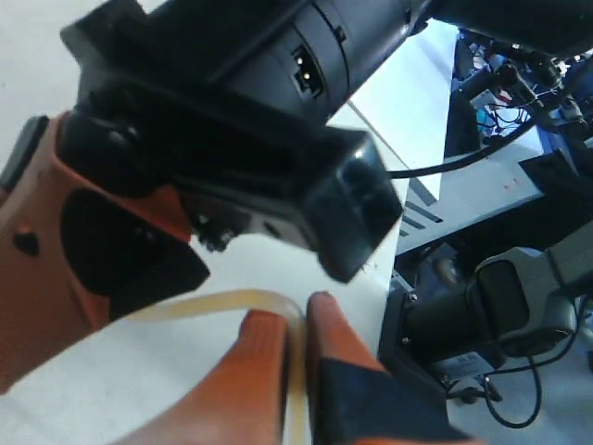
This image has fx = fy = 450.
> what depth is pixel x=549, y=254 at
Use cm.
Its depth is about 49.5 cm.
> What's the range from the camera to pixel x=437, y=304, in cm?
Close to 58.5 cm.
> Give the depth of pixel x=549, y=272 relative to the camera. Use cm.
Estimated at 48.7 cm.
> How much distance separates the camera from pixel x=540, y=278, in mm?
Maybe 493 mm.
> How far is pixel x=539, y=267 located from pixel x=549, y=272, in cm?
1.2 cm or so.
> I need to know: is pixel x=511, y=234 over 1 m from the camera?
Yes.
